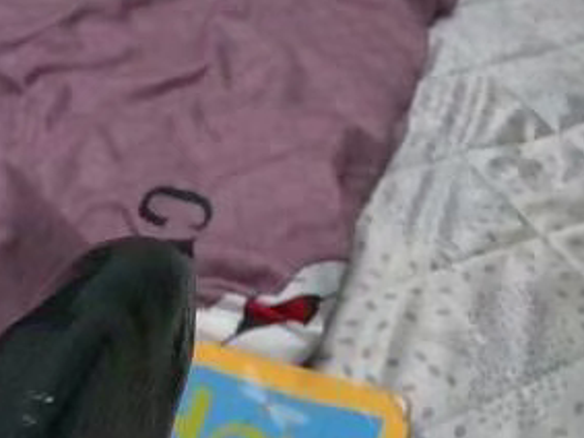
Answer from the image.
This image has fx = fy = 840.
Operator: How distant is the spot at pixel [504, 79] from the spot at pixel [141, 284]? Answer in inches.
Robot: 25
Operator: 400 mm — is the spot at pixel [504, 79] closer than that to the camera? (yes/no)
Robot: No.
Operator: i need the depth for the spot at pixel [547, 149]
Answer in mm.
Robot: 623
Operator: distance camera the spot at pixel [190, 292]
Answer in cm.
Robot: 11
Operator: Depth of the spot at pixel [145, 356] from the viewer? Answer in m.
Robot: 0.09
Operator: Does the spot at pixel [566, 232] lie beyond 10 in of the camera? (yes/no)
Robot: Yes.
